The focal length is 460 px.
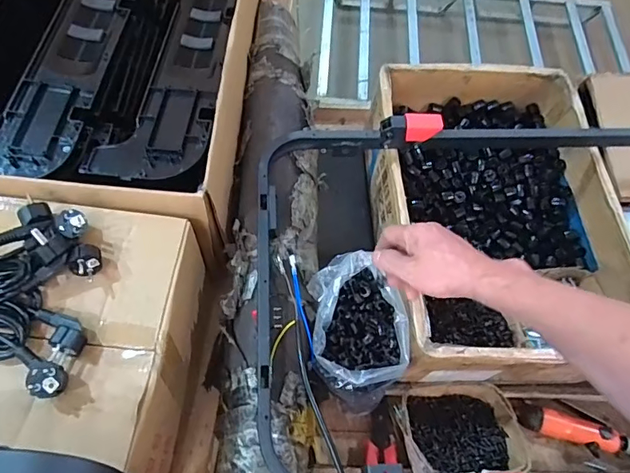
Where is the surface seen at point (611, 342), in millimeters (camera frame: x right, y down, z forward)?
(242, 87, 396)

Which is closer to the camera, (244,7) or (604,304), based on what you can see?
(604,304)

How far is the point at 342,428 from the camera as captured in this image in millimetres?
757

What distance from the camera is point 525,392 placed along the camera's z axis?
2.582 feet

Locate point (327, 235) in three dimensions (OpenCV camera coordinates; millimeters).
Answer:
(29, -3, 1121)

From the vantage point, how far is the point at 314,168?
2.451 ft

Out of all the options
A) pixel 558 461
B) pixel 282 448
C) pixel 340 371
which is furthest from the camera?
pixel 558 461

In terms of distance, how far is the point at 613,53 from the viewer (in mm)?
2239

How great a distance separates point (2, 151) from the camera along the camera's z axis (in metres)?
0.61

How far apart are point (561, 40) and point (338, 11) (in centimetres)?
105.9

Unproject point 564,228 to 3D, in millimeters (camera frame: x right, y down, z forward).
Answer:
(439, -15, 849)

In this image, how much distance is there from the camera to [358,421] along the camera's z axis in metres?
0.76

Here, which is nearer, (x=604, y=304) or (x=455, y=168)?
(x=604, y=304)

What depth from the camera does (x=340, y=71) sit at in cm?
215.7

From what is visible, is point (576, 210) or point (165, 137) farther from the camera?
point (576, 210)

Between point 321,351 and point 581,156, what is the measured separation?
0.57 meters

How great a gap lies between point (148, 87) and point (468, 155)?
1.937 feet

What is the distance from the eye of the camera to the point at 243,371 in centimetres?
56.8

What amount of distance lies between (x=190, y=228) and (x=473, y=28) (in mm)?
1990

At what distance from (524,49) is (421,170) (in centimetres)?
172.1

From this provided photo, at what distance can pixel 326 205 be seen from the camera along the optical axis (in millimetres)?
1096

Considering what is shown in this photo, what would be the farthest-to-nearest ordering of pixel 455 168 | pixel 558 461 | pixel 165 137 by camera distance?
pixel 455 168
pixel 558 461
pixel 165 137

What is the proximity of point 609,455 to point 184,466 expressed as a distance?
26.96 inches
